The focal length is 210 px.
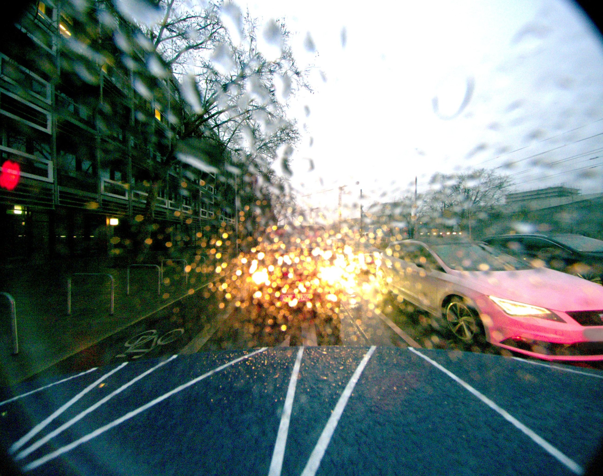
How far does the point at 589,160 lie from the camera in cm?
1435

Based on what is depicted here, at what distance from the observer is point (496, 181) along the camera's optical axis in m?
58.3

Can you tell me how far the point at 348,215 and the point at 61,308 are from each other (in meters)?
41.2

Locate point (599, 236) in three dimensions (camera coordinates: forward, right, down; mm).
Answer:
(29099, 40806, -590)

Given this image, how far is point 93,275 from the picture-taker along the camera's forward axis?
30.9 feet

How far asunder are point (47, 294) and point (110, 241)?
39.9 feet

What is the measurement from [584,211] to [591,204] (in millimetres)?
1228

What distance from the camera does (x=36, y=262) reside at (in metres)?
12.6

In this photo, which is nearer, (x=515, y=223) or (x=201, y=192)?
(x=201, y=192)

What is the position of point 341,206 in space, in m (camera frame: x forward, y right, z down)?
(47.00, 8.55, -7.53)

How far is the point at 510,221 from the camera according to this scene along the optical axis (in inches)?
1654

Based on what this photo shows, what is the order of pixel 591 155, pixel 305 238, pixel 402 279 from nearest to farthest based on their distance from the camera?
1. pixel 402 279
2. pixel 305 238
3. pixel 591 155

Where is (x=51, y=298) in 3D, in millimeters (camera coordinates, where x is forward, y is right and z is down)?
(5970, -7090, 1627)

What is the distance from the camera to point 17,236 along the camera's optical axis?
16.6 metres

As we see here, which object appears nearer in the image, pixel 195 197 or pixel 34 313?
pixel 34 313

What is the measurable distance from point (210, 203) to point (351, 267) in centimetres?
3151

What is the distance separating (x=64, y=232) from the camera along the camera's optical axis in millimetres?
15864

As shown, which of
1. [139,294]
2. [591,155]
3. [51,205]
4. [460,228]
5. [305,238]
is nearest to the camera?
[305,238]

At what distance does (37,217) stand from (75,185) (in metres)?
4.80

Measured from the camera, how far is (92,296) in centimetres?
621

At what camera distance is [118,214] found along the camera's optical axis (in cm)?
1498

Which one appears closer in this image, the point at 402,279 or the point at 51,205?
the point at 402,279

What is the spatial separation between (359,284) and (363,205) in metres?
29.8
